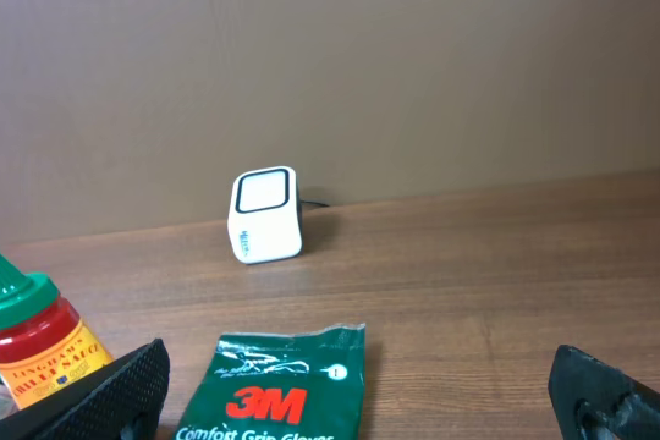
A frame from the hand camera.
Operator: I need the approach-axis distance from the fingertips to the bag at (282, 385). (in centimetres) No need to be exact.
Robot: Estimated 15 cm.
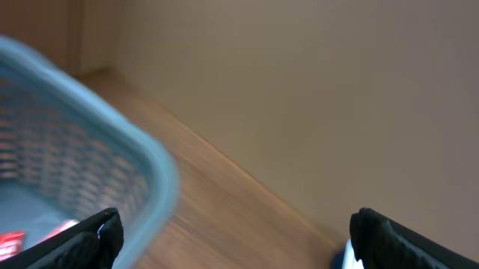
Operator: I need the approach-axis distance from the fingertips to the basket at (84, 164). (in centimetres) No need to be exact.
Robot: Estimated 20 cm.
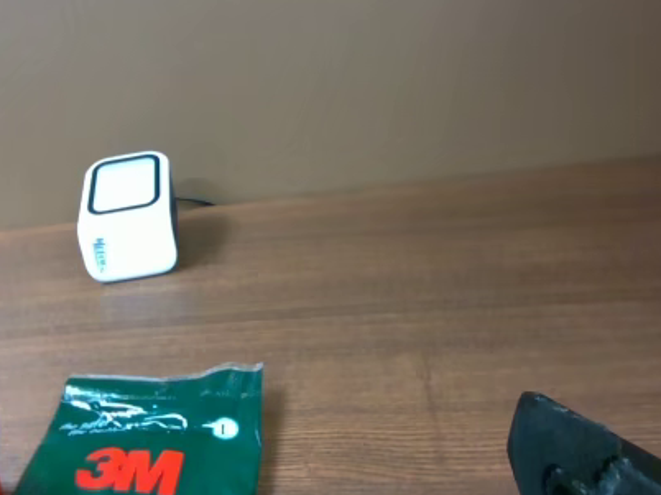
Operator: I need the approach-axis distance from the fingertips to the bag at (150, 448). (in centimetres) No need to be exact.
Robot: Estimated 15 cm.
